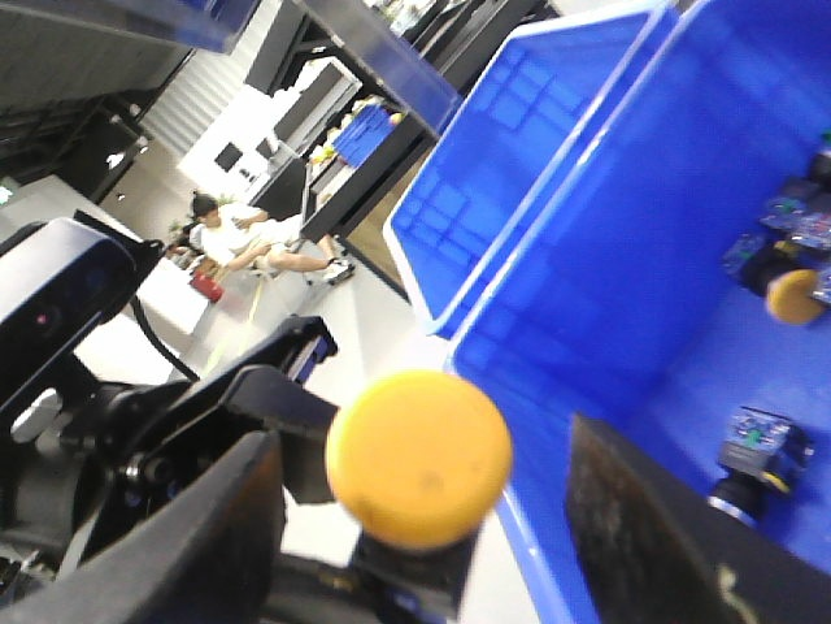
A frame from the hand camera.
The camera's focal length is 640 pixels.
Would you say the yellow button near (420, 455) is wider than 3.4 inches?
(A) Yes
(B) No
B
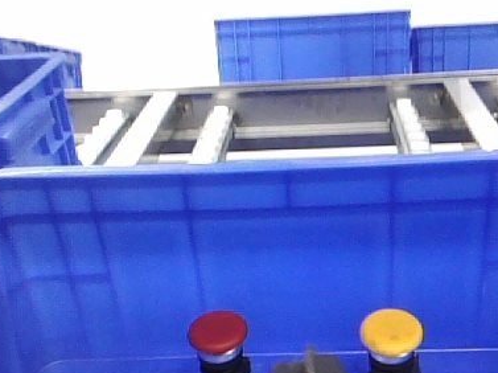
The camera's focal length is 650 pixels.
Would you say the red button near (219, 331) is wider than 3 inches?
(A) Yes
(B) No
B
